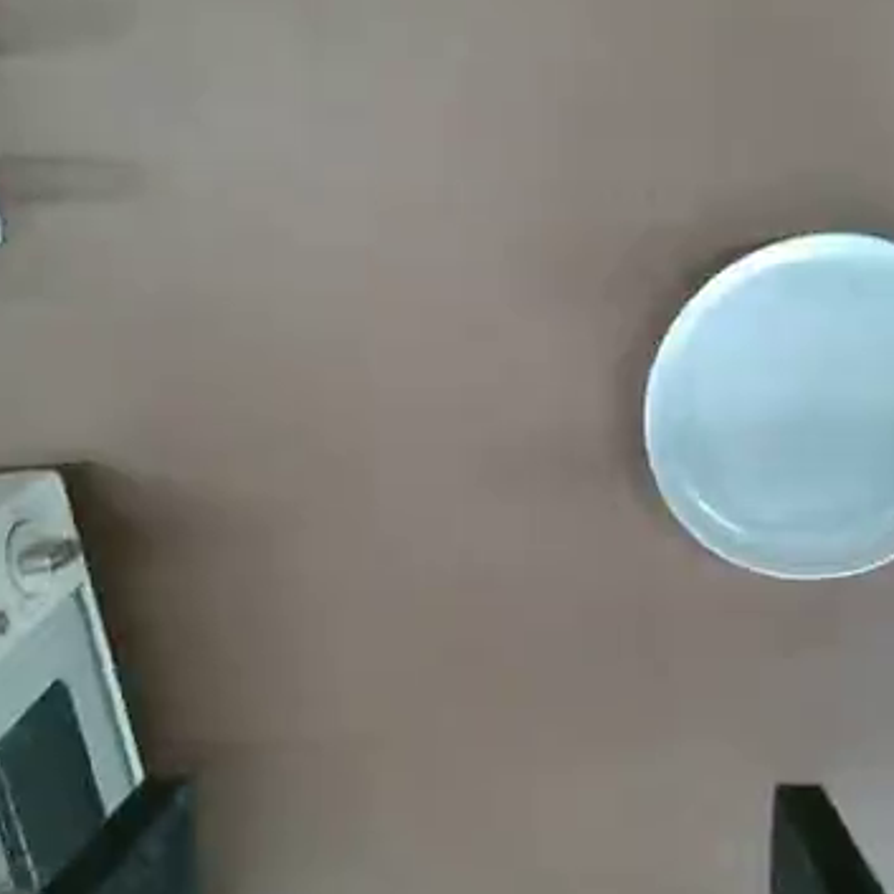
(1) gripper to the plate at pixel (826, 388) move?? left right up down fwd back
[centimeters]
Solution: Right by 15.4 centimetres, up by 5.2 centimetres, forward by 38.0 centimetres
